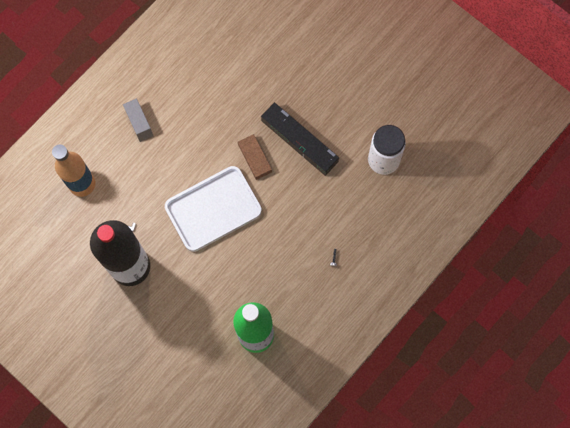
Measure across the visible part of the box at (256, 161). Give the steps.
Real size ≈ 9.7 cm
Edge pixels: (245, 138), (264, 176)
Size in the image = √((264 − 245)² + (176 − 138)²) = 42 px
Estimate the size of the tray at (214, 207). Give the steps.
Real size ≈ 18.4 cm
Edge pixels: (176, 228), (250, 188)
Size in the image = √((250 − 176)² + (228 − 188)²) = 84 px
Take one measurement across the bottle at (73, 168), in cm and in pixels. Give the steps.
Real size ≈ 5.7 cm
Edge pixels: (60, 177), (83, 162)
Size in the image = √((83 − 60)² + (177 − 162)²) = 27 px
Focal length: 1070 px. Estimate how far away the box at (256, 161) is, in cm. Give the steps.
Distance from the camera = focal length × real size ÷ size in the image = 1070 × 9.7 ÷ 42 = 247.1 cm
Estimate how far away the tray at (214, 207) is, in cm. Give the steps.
Distance from the camera = focal length × real size ÷ size in the image = 1070 × 18.4 ÷ 84 = 234.4 cm
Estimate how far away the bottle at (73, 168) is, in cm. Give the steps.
Distance from the camera = focal length × real size ÷ size in the image = 1070 × 5.7 ÷ 27 = 225.9 cm
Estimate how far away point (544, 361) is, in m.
3.060
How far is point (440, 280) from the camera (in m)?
3.122
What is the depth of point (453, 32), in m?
2.438
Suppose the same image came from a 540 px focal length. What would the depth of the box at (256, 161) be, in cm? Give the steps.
Distance from the camera = focal length × real size ÷ size in the image = 540 × 9.7 ÷ 42 = 124.7 cm
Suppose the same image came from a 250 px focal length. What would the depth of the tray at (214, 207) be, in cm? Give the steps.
Distance from the camera = focal length × real size ÷ size in the image = 250 × 18.4 ÷ 84 = 54.8 cm
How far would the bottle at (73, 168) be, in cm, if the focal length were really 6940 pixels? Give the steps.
Distance from the camera = focal length × real size ÷ size in the image = 6940 × 5.7 ÷ 27 = 1465.1 cm
